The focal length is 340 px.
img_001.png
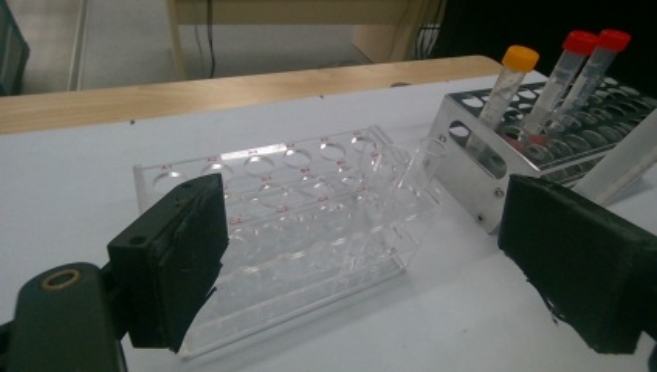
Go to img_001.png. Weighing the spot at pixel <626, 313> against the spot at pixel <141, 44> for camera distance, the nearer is the spot at pixel <626, 313>.
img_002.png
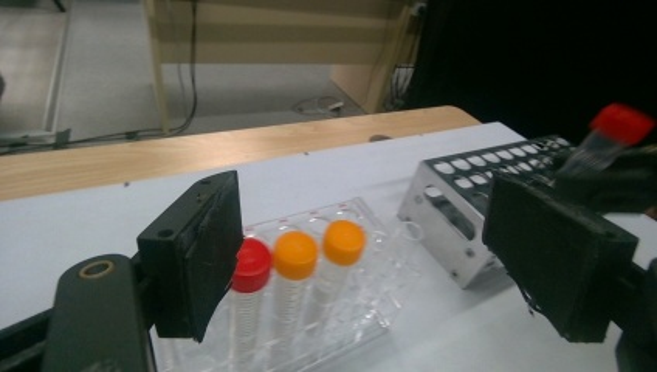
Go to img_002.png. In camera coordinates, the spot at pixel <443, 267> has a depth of 12.6 inches.
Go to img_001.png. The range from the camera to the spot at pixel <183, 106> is 15.0 inches.
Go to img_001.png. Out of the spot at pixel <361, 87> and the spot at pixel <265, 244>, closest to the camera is the spot at pixel <265, 244>.
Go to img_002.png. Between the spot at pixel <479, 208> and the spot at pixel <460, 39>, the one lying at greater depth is the spot at pixel <460, 39>.
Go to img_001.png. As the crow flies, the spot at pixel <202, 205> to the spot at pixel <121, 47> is 87.5 inches.
